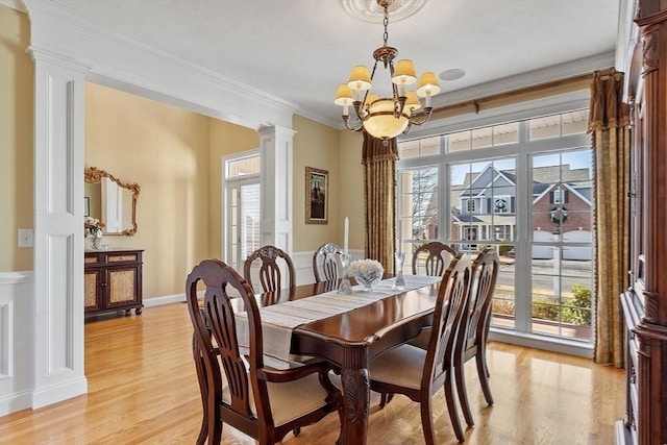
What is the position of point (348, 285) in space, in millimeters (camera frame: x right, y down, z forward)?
(103, 427, 2502)

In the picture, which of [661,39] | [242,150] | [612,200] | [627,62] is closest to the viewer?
[661,39]

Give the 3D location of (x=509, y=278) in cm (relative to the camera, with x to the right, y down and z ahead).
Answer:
(186, 60, 388)

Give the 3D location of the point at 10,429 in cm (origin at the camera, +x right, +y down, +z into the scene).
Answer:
(-190, 122, 216)

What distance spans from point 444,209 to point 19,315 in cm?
394

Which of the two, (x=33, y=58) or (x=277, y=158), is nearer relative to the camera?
(x=33, y=58)

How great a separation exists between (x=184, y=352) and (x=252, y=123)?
250cm

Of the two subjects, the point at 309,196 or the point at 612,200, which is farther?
the point at 309,196

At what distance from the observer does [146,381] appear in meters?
2.86

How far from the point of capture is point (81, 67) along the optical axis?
265 cm

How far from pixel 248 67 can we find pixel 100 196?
3.16 metres

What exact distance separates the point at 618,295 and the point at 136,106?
246 inches

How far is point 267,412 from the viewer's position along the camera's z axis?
1433mm

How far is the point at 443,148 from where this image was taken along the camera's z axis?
170 inches

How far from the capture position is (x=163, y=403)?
8.23 feet

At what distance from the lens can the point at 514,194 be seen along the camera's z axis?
12.5 feet

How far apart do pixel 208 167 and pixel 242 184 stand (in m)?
0.90

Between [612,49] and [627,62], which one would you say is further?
[612,49]

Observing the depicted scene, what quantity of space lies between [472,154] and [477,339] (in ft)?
7.53

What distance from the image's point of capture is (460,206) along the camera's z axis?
4195mm

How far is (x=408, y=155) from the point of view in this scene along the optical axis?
465 cm

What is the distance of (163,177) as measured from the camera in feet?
19.0

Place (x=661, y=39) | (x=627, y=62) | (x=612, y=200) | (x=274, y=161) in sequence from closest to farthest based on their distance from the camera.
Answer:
(x=661, y=39), (x=627, y=62), (x=612, y=200), (x=274, y=161)
